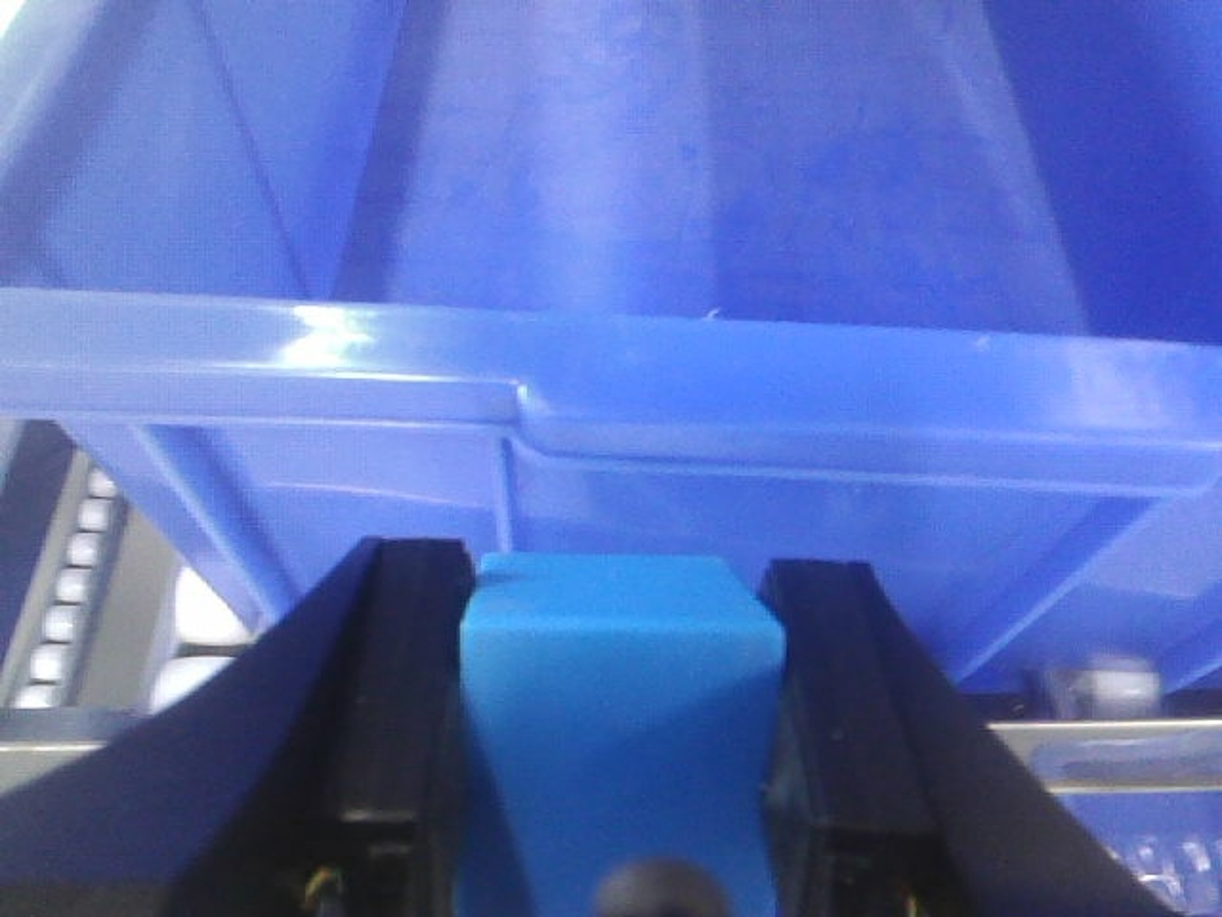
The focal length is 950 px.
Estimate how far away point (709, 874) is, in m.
0.104
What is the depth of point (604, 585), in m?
0.109
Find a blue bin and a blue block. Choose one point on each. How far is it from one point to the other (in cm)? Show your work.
Blue bin: at (829, 277), depth ≈ 40.1 cm
Blue block: at (621, 677), depth ≈ 9.7 cm
Offset across the image ≈ 13.1 cm
Depth offset = 40.1 - 9.7 = 30.4 cm
Distance = sqrt(offset across the image^2 + depth offset^2) = sqrt(13.1^2 + 30.4^2) = 33.1 cm
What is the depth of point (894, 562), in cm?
23.3
